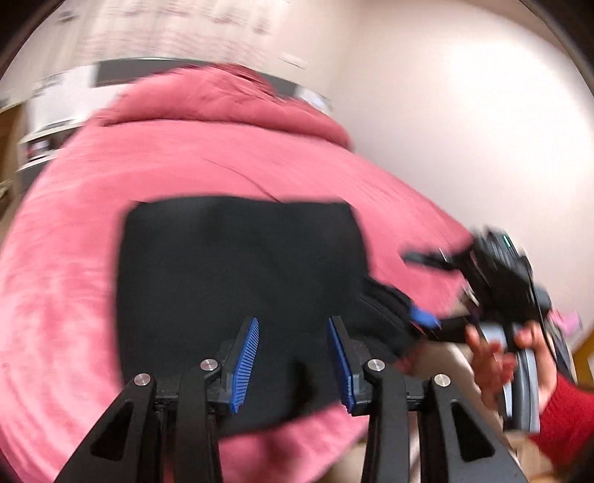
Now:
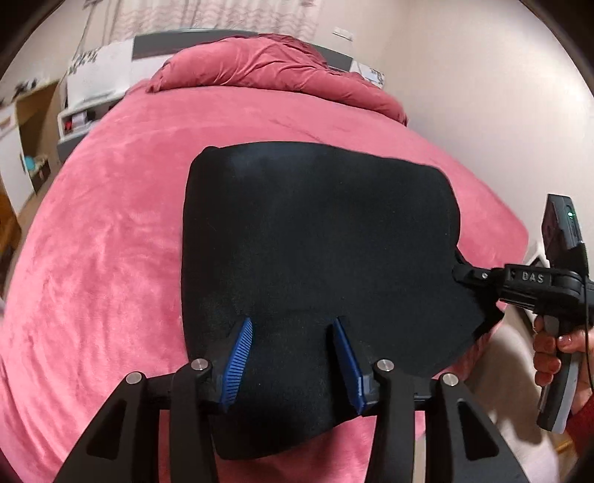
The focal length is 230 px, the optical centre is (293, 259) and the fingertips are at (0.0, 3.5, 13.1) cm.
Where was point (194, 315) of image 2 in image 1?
[129, 347]
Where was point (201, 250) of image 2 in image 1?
[133, 293]
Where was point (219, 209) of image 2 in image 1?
[148, 258]
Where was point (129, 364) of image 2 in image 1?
[84, 386]
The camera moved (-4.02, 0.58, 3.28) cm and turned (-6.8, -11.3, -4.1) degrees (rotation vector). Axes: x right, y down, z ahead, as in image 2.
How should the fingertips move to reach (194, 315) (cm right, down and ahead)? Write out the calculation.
Same point in image 1: (129, 347)
Lens distortion: too large to triangulate
Depth by eye ≈ 12.6 cm
Right of the camera ≈ -5.9 cm
Down from the camera ≈ 3.4 cm
Offset = (right, down, depth) - fingertips = (-5.9, 3.4, 12.6) - (0.0, 3.5, 13.1) = (-5.9, -0.1, -0.5) cm
Between the fingers? no
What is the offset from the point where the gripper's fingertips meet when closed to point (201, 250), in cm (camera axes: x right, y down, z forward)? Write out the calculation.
Same point in image 1: (133, 293)
Lens distortion: too large to triangulate
Depth by eye ≈ 14.2 cm
Right of the camera ≈ -6.0 cm
Down from the camera ≈ -0.5 cm
Offset = (right, down, depth) - fingertips = (-6.0, -0.5, 14.2) - (0.0, 3.5, 13.1) = (-6.0, -4.0, 1.1) cm
Between the fingers? no
